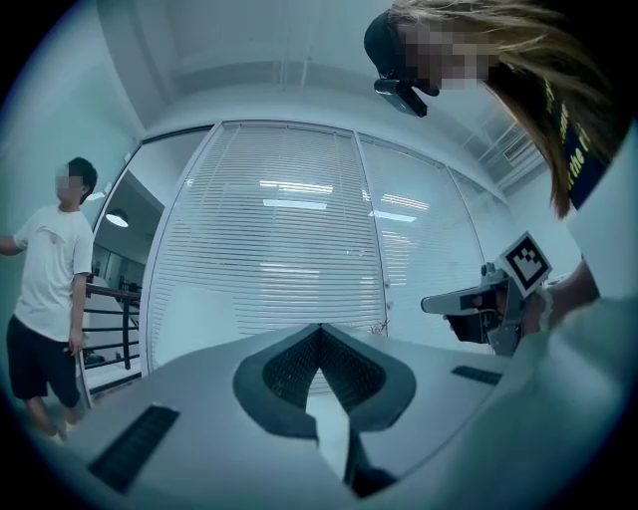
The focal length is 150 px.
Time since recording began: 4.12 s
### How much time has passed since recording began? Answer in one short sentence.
4.12 s have passed since recording began.

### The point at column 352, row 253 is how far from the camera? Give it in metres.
Its depth is about 0.692 metres.

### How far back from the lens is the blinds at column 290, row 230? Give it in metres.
Somewhere near 0.674 metres.

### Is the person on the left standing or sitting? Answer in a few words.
They are standing.

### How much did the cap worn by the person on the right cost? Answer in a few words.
Can't tell from the photo.

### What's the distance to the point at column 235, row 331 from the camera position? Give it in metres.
The camera is 0.324 metres from the point at column 235, row 331.

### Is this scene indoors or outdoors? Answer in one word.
Indoors

